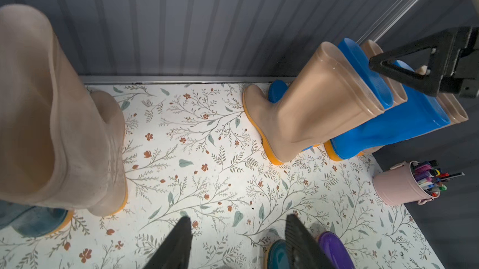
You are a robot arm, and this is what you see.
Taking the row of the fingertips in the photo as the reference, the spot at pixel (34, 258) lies below it.
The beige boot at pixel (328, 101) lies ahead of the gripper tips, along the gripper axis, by 27.0 centimeters.
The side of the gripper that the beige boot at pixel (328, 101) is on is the right.
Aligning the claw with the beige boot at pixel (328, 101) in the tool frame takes 17.7 centimeters to the right and 4.8 centimeters down.
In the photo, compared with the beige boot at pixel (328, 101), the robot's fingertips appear lower.
